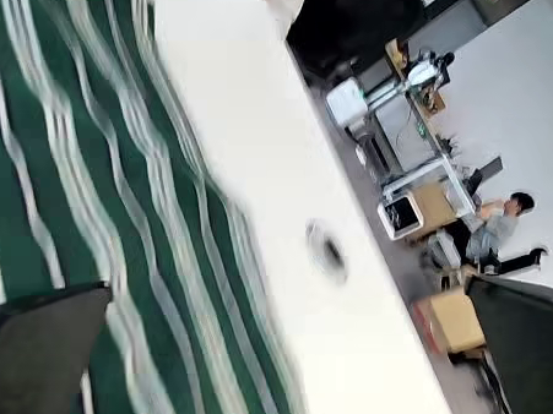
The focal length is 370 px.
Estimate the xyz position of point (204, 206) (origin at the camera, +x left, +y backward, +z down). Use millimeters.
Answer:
(47, -247, 0)

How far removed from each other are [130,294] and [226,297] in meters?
0.06

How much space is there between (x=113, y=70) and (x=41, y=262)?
5.64 inches

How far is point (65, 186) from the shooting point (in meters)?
0.17

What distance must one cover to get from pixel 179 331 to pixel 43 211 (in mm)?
78

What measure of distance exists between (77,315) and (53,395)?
16 mm

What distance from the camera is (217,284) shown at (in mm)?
220

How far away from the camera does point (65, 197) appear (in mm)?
172

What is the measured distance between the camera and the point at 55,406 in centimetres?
7.3

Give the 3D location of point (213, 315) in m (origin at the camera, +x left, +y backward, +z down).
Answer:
(0.035, -0.205, 0.061)

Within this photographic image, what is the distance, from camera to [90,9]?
10.21 inches

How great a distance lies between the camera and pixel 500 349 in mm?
78

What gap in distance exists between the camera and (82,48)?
23.3 cm

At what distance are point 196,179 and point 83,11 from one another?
0.400ft

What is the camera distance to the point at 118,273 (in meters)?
0.17

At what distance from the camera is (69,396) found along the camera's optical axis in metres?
0.08

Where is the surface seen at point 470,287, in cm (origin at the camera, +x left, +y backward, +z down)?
(-5.1, -9.3, 2.1)
